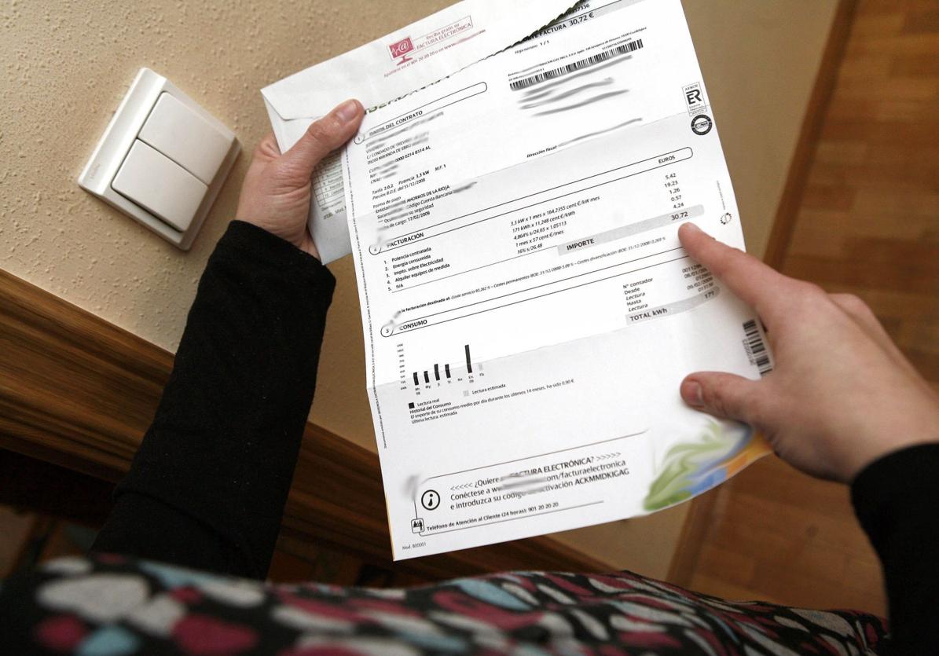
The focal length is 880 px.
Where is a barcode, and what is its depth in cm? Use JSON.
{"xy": [577, 65], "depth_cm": 50.0}
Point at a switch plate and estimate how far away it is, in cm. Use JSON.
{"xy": [163, 140], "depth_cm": 53.7}
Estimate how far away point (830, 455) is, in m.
0.417
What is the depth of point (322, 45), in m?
0.612
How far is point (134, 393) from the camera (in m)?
0.566
